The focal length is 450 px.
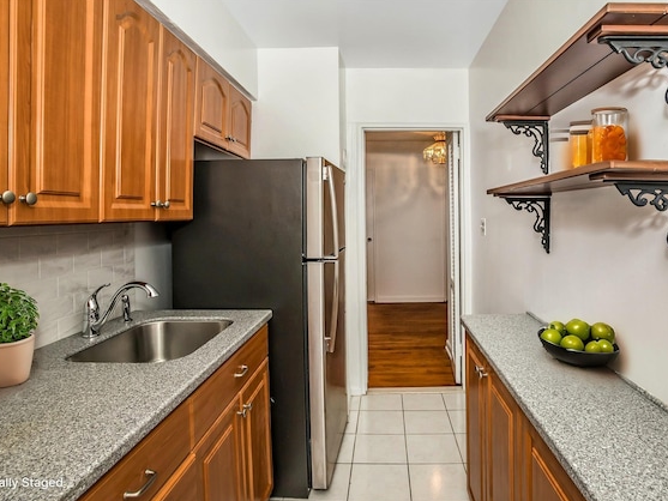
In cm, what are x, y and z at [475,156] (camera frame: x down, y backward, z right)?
(-67, -325, 101)

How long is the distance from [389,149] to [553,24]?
4.80 m

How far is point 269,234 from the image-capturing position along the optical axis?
7.02 feet

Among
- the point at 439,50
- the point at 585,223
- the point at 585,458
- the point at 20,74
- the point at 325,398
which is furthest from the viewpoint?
the point at 439,50

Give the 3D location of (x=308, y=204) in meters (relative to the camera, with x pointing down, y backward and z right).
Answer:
(-0.22, -2.12, -0.12)

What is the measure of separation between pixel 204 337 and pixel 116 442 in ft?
3.66

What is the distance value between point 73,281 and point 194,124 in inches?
33.3

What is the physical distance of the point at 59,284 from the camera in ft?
5.44

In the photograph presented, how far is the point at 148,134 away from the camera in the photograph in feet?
5.41

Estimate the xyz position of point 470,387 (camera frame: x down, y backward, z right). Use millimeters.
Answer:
(595, -1967, 593)

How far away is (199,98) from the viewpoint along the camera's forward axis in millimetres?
2122

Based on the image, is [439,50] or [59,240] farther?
[439,50]

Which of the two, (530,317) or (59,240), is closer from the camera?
(59,240)

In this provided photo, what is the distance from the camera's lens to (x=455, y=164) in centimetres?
356

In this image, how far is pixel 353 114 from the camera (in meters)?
3.41

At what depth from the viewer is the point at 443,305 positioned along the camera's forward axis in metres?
6.56

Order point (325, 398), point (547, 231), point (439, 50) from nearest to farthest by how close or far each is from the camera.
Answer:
point (547, 231) → point (325, 398) → point (439, 50)

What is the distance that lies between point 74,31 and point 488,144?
2.33 m

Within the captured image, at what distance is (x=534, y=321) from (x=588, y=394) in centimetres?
83

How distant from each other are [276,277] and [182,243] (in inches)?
19.2

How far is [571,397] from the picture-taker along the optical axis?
1172mm

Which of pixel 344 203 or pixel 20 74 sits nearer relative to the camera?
pixel 20 74

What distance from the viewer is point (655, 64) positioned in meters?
0.99
